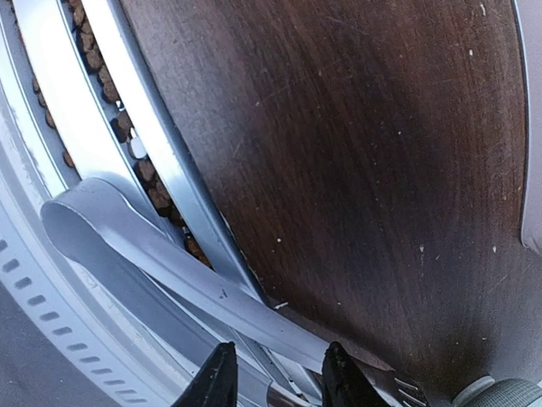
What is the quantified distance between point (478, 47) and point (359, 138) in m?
0.07

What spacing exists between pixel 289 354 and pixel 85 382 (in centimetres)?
14.5

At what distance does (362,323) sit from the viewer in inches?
5.10

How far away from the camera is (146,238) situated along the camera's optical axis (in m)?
0.09

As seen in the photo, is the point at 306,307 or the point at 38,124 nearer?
the point at 38,124

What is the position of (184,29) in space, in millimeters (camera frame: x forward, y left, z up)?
(78, 29, 55)

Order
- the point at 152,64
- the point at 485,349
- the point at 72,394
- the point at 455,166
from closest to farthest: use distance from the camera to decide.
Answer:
the point at 152,64 → the point at 455,166 → the point at 72,394 → the point at 485,349

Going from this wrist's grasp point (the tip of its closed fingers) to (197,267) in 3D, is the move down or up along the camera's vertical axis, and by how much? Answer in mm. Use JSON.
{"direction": "up", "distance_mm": 32}

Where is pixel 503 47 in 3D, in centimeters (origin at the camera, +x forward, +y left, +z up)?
(8.7, -10.1, 6.8)

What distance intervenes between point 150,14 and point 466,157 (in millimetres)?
133

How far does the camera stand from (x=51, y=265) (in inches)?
3.94

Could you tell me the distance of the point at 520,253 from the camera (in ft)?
0.42

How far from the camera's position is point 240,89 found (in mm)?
87

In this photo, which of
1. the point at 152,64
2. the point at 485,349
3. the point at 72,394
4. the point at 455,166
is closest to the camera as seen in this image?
the point at 152,64

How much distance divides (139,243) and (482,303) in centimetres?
18.8

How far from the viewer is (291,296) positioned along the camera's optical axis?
118mm

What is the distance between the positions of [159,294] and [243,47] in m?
0.10

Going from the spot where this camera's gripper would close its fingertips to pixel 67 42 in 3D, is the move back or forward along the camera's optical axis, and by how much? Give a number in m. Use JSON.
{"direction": "back", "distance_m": 0.019}

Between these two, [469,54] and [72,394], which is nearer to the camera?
[469,54]

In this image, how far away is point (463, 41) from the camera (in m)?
0.09

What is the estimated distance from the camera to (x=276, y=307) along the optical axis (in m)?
0.12

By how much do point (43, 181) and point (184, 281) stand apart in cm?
7.1

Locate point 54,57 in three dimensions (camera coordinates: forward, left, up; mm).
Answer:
(74, 80, 52)

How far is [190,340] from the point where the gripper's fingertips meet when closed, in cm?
4.2

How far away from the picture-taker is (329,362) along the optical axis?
0.267 ft

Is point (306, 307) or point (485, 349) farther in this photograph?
point (485, 349)

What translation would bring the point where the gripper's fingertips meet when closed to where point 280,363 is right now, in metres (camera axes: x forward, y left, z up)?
(0.042, -0.001, -0.030)
